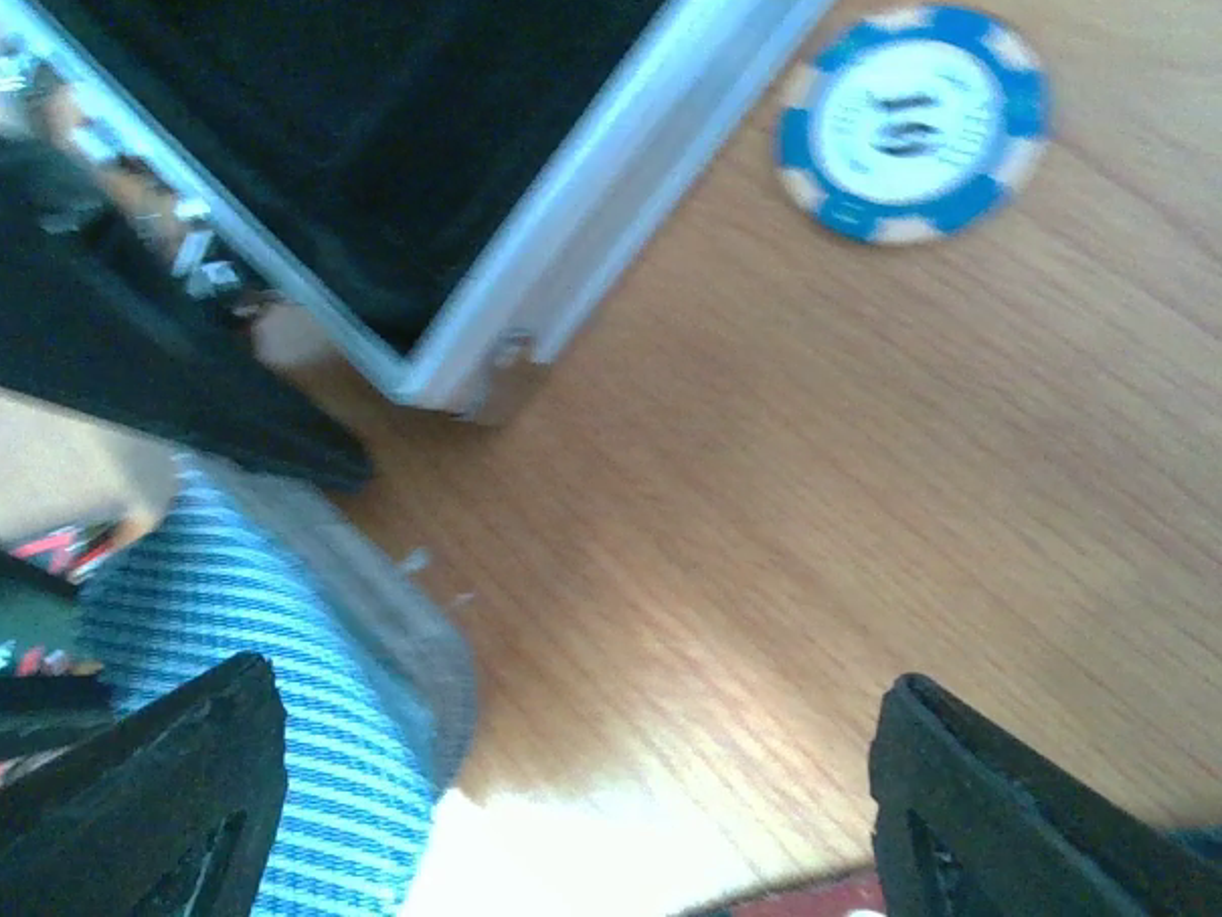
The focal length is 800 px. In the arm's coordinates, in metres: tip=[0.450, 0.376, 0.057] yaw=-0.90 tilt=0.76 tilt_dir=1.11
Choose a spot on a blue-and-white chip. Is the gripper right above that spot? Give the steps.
Blue-and-white chip: at (913, 122)
Going straight down, the gripper lands at: (680, 662)
Gap right in the image ≈ 0.044 m
Gap up in the image ≈ 0.085 m
Image right, in the arm's axes = (cos(yaw), sin(yaw)) = (cos(-0.90), sin(-0.90)) = (0.622, -0.783)
Image up, in the arm's axes = (-sin(yaw), cos(yaw)) = (0.783, 0.622)
Move = gap right × image right + gap up × image up = 0.044 × (0.622, -0.783) + 0.085 × (0.783, 0.622) = (0.094, 0.018) m
Goal = tip + move = (0.450, 0.376) + (0.094, 0.018) = (0.544, 0.394) m
Length of the move = √(0.094² + 0.018²) = 0.096 m
Lined up (within 0.02 m)? 0.096 ≥ 0.02, so no
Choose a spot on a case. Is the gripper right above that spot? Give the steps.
Case: at (427, 142)
Going straight down, the gripper lands at: (680, 662)
Gap right in the image ≈ -0.042 m
Gap up in the image ≈ 0.096 m
Image right, in the arm's axes = (cos(yaw), sin(yaw)) = (cos(-0.90), sin(-0.90)) = (0.622, -0.783)
Image up, in the arm's axes = (-sin(yaw), cos(yaw)) = (0.783, 0.622)
Move = gap right × image right + gap up × image up = -0.042 × (0.622, -0.783) + 0.096 × (0.783, 0.622) = (0.049, 0.093) m
Goal = tip + move = (0.450, 0.376) + (0.049, 0.093) = (0.499, 0.469) m
Length of the move = √(0.049² + 0.093²) = 0.105 m
Lined up (within 0.02 m)? 0.105 ≥ 0.02, so no
